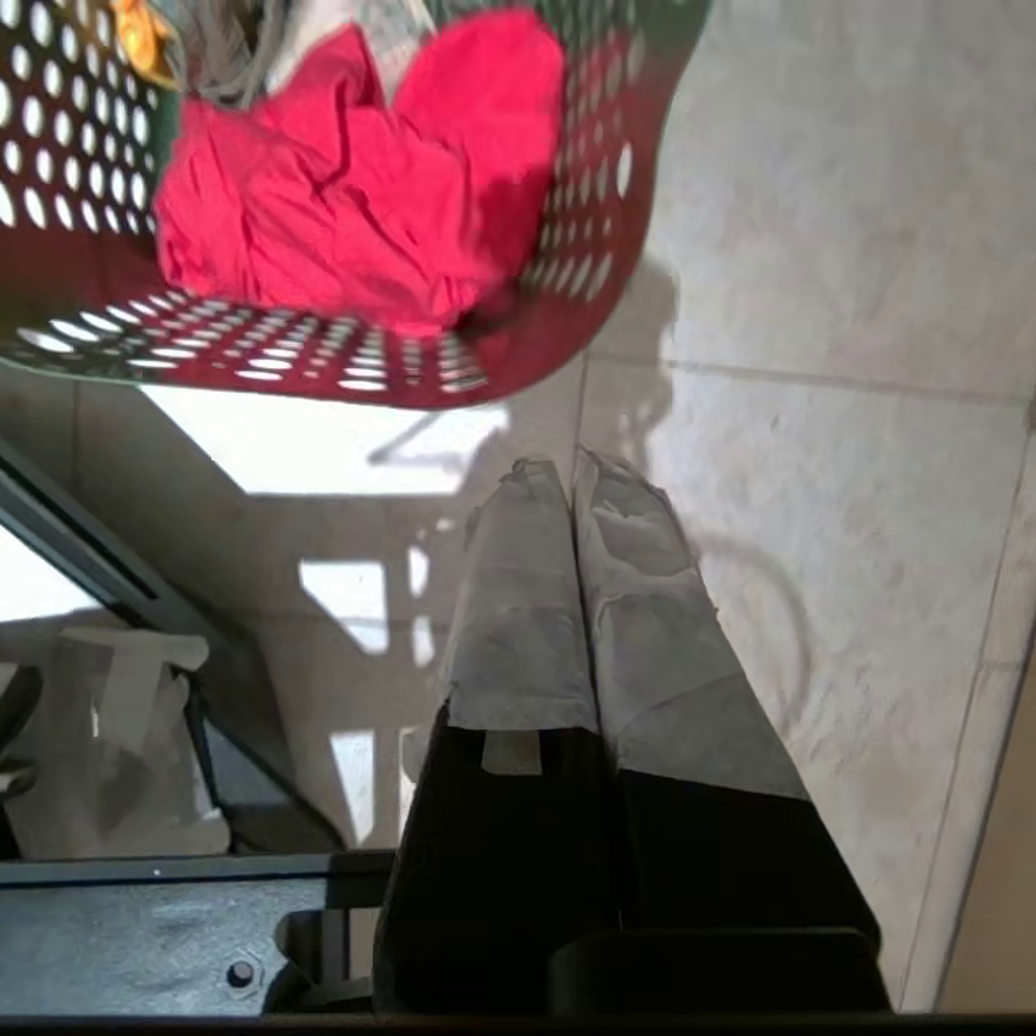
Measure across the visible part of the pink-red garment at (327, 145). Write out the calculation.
Physical span: about 19.7 cm
Opposite edges: (183, 117), (546, 188)
Span in pixels = sqrt((546 - 183)^2 + (188 - 117)^2) = 370 px
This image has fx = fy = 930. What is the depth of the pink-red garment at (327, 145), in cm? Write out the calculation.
Distance = focal length * physical span / span in pixels = 930 * 19.7 / 370 = 49.5 cm
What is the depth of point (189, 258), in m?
0.517
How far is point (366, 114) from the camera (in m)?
0.470
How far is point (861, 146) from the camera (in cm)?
63.1
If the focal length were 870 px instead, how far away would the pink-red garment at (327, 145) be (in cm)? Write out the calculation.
Distance = focal length * physical span / span in pixels = 870 * 19.7 / 370 = 46.3 cm
